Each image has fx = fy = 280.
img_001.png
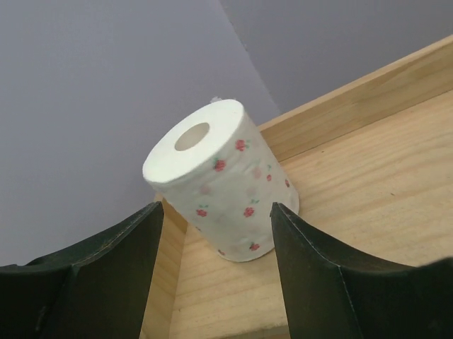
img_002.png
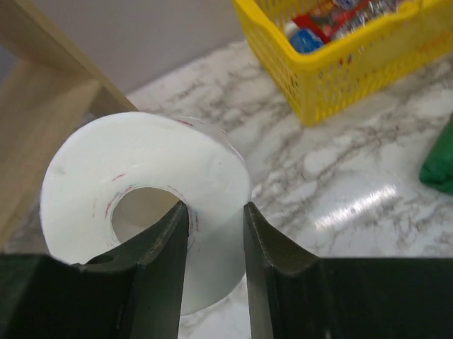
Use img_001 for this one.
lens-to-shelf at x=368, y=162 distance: 0.271 meters
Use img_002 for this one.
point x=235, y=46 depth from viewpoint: 0.673 meters
